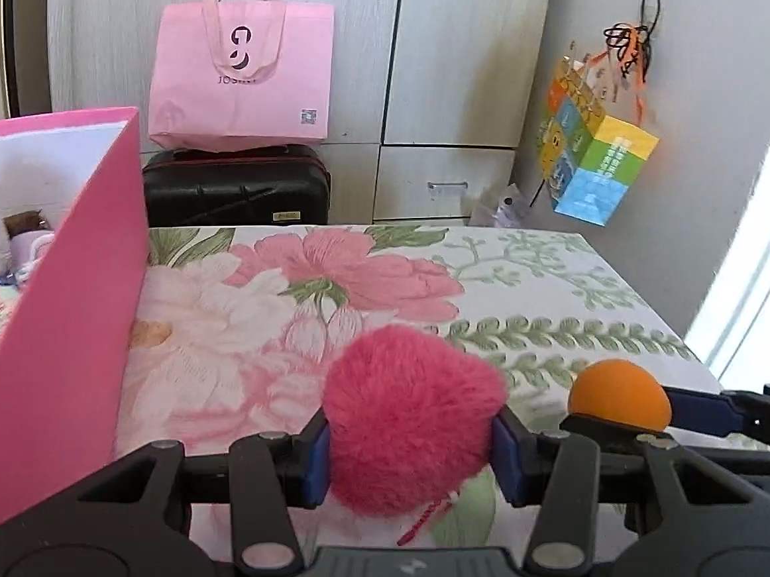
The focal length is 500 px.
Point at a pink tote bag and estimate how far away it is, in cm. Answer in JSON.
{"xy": [242, 71], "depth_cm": 74.1}
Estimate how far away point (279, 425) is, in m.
0.23
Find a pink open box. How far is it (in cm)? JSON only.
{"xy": [73, 313], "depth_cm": 16.0}
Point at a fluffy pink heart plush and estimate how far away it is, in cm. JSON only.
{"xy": [411, 419], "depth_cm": 13.2}
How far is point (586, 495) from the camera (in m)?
0.08
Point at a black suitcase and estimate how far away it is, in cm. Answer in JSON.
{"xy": [236, 184], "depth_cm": 76.7}
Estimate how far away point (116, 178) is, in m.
0.23
